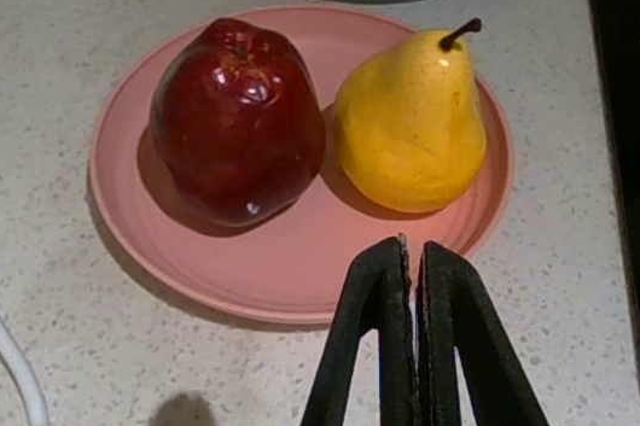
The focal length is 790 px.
the yellow pear grasp width (centimeters): 6.5
true width of the red apple (centimeters): 7.1
front-most of the yellow pear, the black strip: yellow pear
